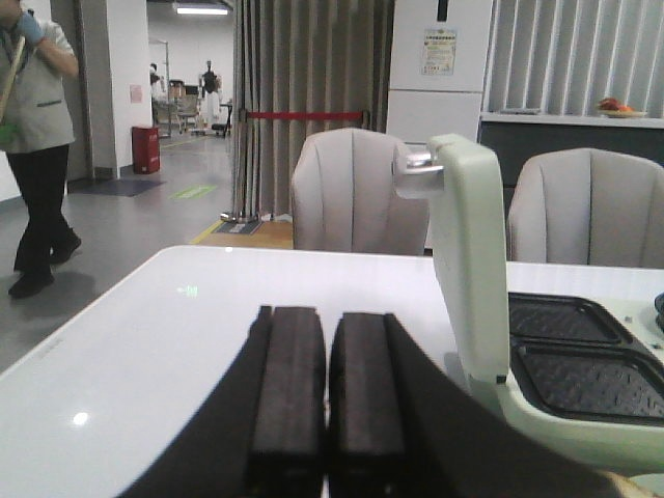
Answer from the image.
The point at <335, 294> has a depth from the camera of 0.74 m.
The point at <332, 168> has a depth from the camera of 1.72 m.
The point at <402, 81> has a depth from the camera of 3.14 m.
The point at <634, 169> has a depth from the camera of 1.32 m.
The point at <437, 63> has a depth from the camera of 3.07 m.
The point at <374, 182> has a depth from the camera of 1.74 m.
